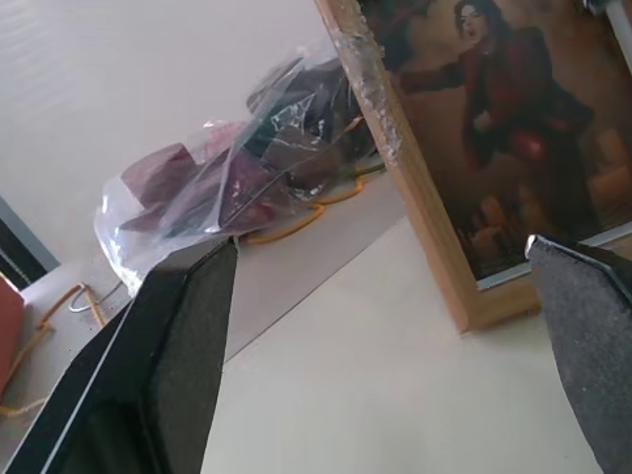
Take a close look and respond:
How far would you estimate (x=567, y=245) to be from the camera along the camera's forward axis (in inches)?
3.54

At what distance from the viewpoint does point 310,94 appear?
1.314 feet

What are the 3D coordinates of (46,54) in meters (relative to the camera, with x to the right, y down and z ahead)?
(-0.346, -0.235, 0.674)

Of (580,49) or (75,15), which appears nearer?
(580,49)

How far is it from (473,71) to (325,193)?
0.648 ft

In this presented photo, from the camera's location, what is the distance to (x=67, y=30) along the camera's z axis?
0.68m

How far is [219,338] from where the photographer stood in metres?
0.09

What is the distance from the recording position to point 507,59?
19.3 centimetres

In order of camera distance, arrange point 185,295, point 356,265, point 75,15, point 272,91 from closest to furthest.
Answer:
1. point 185,295
2. point 356,265
3. point 272,91
4. point 75,15

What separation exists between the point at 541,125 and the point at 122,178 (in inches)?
14.65

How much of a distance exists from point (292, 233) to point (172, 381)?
0.30 metres

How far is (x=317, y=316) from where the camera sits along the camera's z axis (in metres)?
0.27

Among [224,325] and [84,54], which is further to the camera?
[84,54]

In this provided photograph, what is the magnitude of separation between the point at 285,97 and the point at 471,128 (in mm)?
226

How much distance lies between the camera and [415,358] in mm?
213

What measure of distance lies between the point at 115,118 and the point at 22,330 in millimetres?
348

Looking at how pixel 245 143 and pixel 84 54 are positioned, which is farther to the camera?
pixel 84 54

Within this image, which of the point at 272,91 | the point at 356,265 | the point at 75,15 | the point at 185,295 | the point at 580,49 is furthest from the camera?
the point at 75,15

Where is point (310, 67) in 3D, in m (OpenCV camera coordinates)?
(-0.004, -0.140, 0.425)

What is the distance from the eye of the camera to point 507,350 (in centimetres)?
19.3

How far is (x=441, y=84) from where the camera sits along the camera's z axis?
0.20 metres

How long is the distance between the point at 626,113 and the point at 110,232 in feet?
1.30

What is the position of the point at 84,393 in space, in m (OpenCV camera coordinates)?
(-0.027, 0.019, 0.063)
